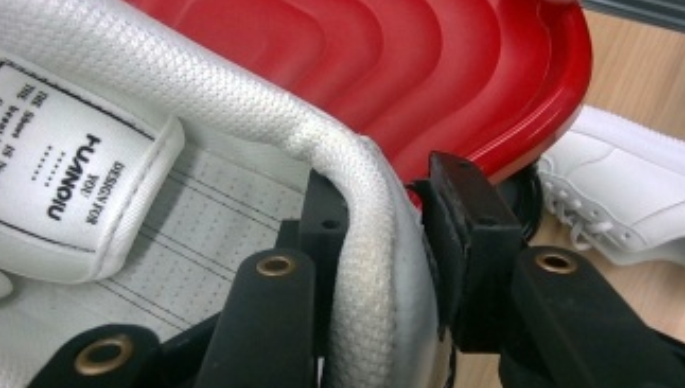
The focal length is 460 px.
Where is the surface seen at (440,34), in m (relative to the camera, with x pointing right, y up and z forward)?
(0.047, 0.076, 0.219)

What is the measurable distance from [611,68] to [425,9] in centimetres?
40.9

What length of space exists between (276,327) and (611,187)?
0.41m

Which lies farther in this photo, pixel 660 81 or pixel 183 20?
pixel 660 81

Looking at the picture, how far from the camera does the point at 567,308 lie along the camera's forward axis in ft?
0.21

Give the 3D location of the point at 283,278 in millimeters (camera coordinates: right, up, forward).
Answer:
(-9, -13, 73)

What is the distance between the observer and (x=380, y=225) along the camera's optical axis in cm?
8.7

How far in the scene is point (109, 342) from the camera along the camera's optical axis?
2.48 inches

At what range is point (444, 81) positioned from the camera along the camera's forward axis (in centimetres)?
21.7

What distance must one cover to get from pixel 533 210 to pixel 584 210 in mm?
58

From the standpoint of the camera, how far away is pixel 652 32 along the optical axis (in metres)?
0.52

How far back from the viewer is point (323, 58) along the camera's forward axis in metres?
0.22

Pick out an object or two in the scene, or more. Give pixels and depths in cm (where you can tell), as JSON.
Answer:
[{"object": "shoe", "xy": [68, 157]}, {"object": "red shelf", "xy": [365, 30], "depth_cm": 22.0}]

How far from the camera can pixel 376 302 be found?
0.255 feet

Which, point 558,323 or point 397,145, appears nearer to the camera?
point 558,323

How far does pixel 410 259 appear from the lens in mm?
86

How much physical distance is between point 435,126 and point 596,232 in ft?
0.90

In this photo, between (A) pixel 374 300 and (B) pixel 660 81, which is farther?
(B) pixel 660 81
